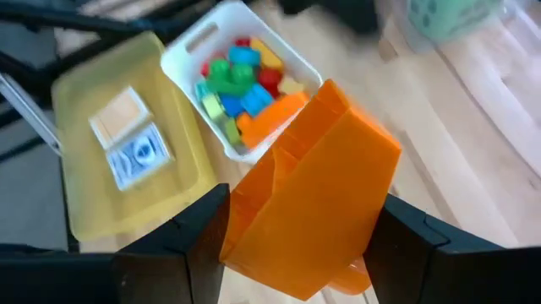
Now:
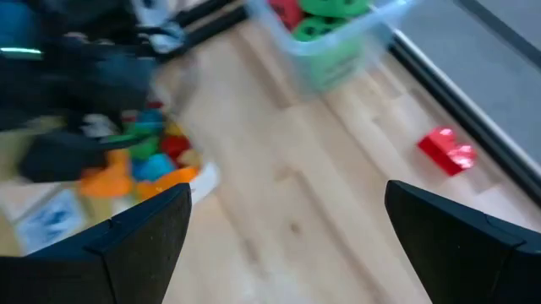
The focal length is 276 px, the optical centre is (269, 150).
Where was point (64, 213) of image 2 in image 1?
[148, 148]
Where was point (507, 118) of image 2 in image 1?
out of view
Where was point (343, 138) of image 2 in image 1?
[460, 98]
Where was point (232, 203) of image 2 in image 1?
hidden
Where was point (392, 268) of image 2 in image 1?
hidden
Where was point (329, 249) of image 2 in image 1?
hidden
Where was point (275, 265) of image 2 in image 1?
hidden
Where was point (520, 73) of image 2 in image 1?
out of view
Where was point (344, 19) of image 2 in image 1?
out of view
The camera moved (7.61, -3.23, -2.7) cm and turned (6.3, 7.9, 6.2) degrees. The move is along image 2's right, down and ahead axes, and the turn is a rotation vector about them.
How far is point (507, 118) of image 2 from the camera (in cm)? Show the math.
In image 1: out of view, so can't triangulate
Estimated depth ≈ 130.6 cm
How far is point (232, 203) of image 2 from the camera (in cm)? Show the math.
In image 1: hidden, so can't triangulate
Estimated depth ≈ 39.7 cm
